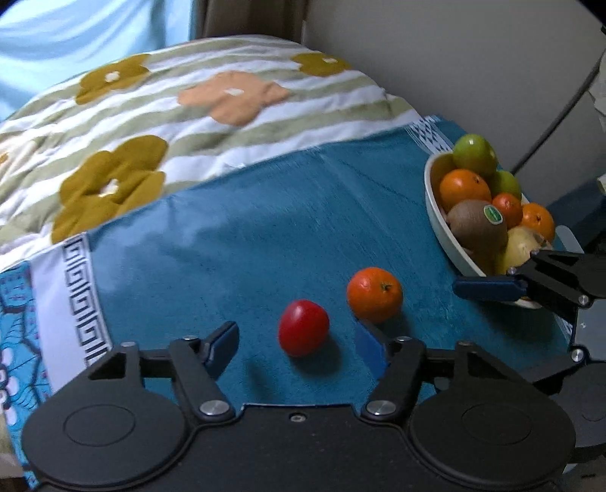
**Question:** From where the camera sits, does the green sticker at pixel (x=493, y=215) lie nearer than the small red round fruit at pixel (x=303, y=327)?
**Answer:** no

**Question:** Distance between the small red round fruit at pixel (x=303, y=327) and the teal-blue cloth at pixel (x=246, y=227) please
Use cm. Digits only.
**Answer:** 9.8

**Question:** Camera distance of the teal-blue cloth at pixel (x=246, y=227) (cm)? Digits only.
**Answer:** 21.6

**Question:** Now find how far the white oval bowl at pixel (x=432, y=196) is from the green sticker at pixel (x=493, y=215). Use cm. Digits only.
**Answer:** 5.8

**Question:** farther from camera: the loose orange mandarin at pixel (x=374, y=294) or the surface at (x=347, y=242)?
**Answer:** surface at (x=347, y=242)

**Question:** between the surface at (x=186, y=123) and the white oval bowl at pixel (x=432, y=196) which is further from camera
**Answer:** surface at (x=186, y=123)

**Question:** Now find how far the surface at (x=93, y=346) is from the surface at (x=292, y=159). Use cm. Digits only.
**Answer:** 23.6

